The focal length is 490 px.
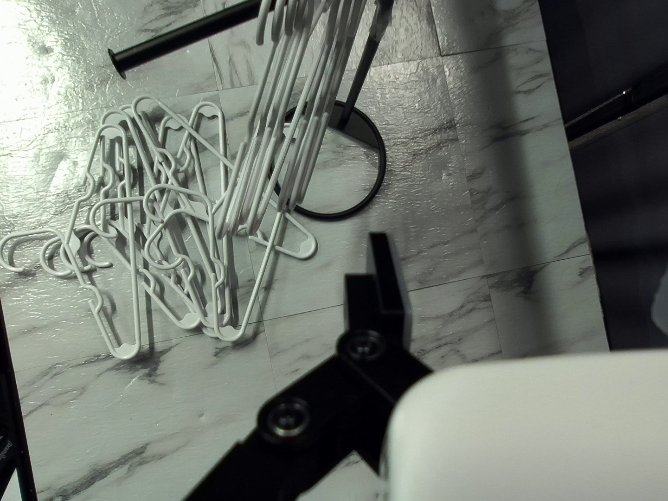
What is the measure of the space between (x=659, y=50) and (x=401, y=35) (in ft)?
1.132

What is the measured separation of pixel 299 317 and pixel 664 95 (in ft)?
1.848

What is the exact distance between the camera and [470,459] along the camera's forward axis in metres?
0.065

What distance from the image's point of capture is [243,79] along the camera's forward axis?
25.65 inches

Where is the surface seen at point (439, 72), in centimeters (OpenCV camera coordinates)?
(14.7, -24.6, 68.9)

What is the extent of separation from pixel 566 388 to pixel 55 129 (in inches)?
26.85

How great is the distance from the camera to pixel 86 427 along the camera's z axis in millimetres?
594

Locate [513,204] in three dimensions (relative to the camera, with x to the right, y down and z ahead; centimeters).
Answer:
(24.8, -6.4, 68.8)

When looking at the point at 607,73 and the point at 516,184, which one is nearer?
the point at 516,184

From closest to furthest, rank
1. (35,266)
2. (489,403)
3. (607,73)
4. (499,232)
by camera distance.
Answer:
(489,403)
(35,266)
(499,232)
(607,73)

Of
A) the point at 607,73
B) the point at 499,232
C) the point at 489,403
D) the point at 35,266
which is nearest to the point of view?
the point at 489,403

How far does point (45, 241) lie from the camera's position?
0.600m

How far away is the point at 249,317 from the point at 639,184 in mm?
598

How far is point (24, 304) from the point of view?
0.594 meters

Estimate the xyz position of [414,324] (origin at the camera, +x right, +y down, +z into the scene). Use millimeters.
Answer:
(107, 99, 658)

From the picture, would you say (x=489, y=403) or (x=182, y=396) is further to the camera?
(x=182, y=396)

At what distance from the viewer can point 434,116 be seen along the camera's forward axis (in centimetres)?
68.3

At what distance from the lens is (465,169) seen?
68.3cm

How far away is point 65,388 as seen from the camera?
0.594 metres

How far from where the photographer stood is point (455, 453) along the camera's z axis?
65 millimetres

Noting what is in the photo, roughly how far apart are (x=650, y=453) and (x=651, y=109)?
2.538 ft

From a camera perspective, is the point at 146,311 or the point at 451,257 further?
the point at 451,257

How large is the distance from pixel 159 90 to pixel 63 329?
12.76 inches
